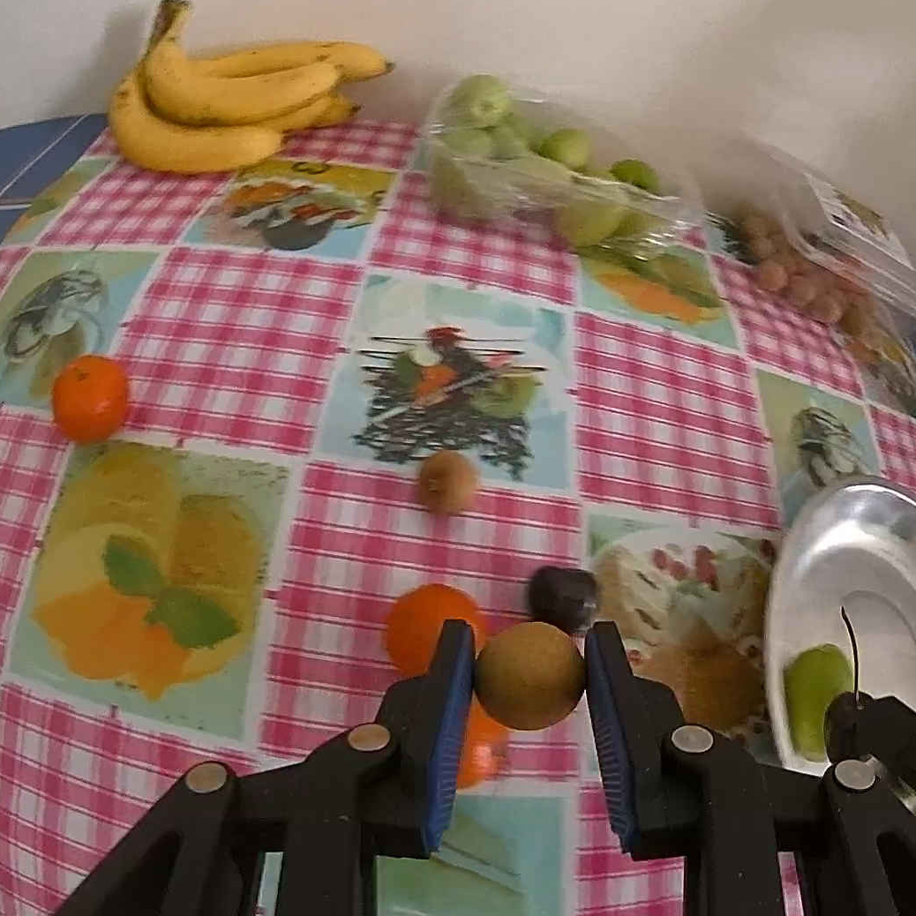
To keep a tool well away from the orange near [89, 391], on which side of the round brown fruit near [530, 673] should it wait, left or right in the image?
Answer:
right
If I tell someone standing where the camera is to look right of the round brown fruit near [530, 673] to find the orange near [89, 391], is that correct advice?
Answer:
no
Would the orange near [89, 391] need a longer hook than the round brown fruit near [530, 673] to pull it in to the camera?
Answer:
yes
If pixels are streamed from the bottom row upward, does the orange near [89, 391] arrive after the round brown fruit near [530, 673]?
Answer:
yes
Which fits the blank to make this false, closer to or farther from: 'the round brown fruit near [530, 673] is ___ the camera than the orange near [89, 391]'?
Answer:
farther from
